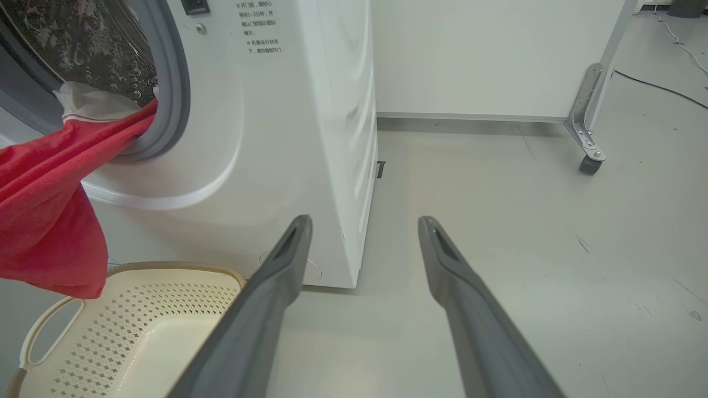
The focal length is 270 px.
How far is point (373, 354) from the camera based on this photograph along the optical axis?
42.0 centimetres

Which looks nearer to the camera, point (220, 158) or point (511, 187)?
point (220, 158)

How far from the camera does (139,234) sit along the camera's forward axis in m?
0.443

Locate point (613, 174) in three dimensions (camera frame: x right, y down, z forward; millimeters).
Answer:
(662, -62, 667)

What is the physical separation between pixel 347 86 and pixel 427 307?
1.238ft

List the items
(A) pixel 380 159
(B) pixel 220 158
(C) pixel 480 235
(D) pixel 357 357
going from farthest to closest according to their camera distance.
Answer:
(A) pixel 380 159
(C) pixel 480 235
(D) pixel 357 357
(B) pixel 220 158

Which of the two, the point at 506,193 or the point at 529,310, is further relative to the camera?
the point at 506,193

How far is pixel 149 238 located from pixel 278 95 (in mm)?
382

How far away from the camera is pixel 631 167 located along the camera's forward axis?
2.232ft

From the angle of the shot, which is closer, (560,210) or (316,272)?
(316,272)

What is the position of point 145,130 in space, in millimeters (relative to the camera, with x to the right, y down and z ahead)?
(-255, -84, 324)

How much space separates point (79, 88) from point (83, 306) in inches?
12.59

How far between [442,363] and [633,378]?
0.269 m

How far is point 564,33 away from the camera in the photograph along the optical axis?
0.617m

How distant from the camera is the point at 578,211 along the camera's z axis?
59.2 cm

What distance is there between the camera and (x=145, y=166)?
13.90 inches

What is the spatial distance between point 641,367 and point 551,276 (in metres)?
0.171

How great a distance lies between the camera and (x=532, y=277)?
49.0cm

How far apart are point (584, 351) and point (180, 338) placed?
2.139 ft

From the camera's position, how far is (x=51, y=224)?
0.262 meters

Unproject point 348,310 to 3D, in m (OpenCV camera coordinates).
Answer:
(-0.009, 0.197, 0.474)

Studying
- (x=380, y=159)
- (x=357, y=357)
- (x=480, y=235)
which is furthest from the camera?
(x=380, y=159)

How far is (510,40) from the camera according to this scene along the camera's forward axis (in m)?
0.651
